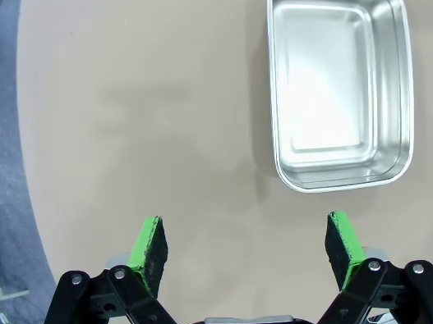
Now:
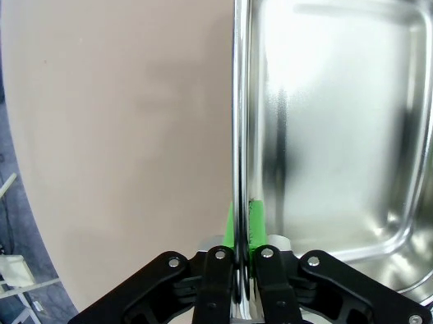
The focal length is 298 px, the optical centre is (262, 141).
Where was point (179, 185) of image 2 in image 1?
[223, 183]
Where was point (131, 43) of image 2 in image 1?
[185, 27]
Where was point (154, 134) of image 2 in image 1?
[202, 126]
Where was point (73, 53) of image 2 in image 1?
[113, 30]
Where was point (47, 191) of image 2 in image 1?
[57, 186]
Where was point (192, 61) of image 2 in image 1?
[251, 53]
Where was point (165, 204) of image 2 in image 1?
[205, 203]
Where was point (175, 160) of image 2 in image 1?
[222, 155]
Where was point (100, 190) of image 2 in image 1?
[127, 186]
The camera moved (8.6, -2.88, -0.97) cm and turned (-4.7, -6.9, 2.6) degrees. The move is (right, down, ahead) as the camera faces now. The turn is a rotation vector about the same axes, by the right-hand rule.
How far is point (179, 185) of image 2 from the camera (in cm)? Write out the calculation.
Match in image 1: (223, 183)
Lens distortion: small
Without the rotation = (223, 183) rotated by (4.7, 6.9, -2.6) degrees = (261, 159)
Disparity in x = 261 − 179 = 82 px
Pixels from centre = 261 − 262 = -1 px
Depth = (focal length × move right − pixels from centre × move ahead) ÷ disparity = (298 × 8.6 − (-1) × (-0.97)) ÷ 82 = (2562.8 − 0.97) ÷ 82 = 2561.83 ÷ 82 = 31.2 cm
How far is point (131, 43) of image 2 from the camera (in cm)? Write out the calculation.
Match in image 1: (185, 27)
Lens distortion: too large to triangulate
Estimated depth ≈ 27.1 cm
